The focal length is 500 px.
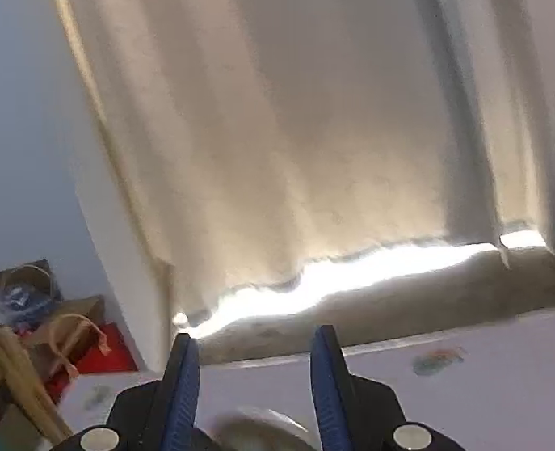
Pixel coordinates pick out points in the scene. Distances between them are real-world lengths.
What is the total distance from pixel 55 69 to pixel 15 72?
5.41 inches

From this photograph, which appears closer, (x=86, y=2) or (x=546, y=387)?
(x=546, y=387)

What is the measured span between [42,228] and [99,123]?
0.410 metres

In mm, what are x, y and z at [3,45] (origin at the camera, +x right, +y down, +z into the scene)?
(-770, -512, 1189)

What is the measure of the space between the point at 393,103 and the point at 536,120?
455 millimetres

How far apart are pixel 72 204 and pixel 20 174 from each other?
0.635 ft

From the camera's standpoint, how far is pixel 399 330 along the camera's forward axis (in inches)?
54.76

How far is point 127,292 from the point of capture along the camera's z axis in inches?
57.51

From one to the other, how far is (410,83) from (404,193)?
362mm

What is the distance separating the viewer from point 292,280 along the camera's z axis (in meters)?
1.758

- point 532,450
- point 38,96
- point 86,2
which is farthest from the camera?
point 86,2

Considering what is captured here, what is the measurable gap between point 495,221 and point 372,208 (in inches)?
16.38

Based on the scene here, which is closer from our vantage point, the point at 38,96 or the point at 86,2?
the point at 38,96

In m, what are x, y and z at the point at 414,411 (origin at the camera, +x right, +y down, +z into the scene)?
(0.120, 0.161, 0.399)

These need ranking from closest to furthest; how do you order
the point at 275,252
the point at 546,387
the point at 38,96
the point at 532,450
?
the point at 532,450 < the point at 546,387 < the point at 38,96 < the point at 275,252

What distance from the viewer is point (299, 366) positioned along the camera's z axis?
521 millimetres

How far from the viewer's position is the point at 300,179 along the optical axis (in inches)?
64.54

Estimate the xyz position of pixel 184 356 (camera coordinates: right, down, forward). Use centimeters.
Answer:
(-2.0, 2.8, 10.3)

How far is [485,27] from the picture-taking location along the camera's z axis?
1299mm

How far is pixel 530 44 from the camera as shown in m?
1.241

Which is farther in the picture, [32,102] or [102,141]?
[102,141]

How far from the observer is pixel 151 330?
1.546m

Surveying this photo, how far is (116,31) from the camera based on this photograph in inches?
57.95
